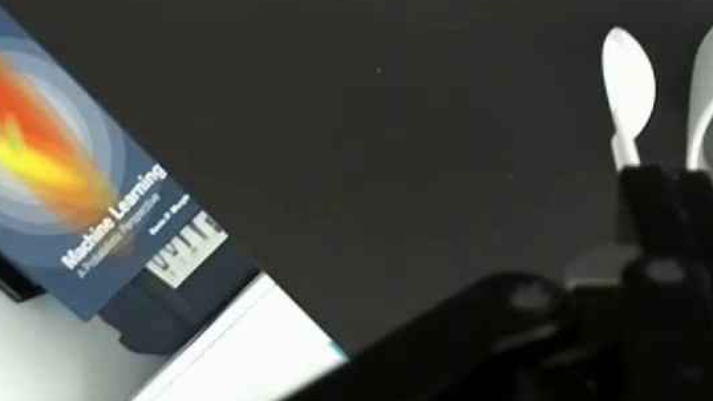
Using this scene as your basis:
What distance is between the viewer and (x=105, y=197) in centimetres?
84.7

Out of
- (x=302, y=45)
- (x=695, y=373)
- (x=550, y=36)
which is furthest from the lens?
(x=302, y=45)

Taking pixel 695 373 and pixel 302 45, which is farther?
pixel 302 45

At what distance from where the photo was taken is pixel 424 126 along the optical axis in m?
0.49

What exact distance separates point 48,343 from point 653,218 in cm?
89.1

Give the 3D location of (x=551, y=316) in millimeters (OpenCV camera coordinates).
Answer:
(24, 14, 118)

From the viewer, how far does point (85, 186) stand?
84.6cm

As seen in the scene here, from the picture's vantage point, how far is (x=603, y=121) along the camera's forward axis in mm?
458

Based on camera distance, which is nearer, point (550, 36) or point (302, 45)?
point (550, 36)

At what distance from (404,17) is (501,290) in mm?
360

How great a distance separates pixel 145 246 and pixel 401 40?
1.501ft

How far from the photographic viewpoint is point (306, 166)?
0.51 metres

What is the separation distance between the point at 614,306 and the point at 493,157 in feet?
1.18

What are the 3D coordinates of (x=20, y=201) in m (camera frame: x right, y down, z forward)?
(-0.275, -0.002, 0.861)

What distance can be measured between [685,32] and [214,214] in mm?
264

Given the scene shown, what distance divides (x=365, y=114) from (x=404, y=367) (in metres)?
0.39

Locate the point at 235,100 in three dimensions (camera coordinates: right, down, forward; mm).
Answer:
(-60, -52, 509)

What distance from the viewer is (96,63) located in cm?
52.4

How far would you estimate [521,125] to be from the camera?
0.47 m

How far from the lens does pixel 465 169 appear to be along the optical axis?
0.49 meters

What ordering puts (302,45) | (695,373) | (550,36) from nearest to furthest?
(695,373), (550,36), (302,45)

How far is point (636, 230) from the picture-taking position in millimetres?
144
